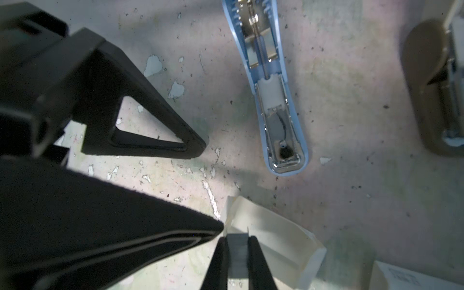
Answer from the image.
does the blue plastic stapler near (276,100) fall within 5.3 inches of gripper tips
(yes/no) Yes
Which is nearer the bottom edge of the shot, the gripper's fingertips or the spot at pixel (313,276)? The spot at pixel (313,276) is nearer the bottom of the shot than the gripper's fingertips.
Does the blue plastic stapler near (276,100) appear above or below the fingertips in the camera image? The blue plastic stapler near (276,100) appears above the fingertips in the camera image.
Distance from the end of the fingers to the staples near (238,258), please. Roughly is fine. I estimate 1 centimeter.
